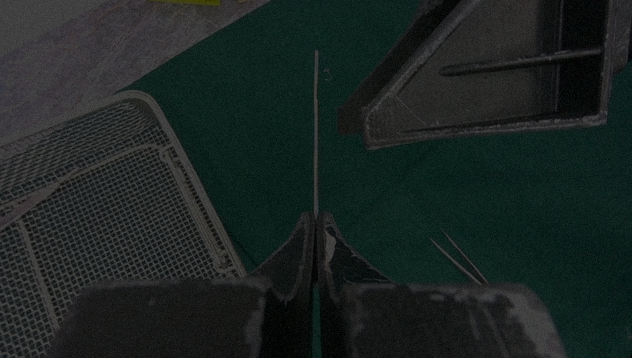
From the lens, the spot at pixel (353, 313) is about 0.033 m away.
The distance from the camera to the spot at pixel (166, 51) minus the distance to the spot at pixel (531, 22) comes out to 0.286 m.
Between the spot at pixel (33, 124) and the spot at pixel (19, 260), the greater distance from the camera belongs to the spot at pixel (33, 124).
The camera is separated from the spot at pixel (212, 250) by 0.263 m.
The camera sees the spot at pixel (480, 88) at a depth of 0.118 m.
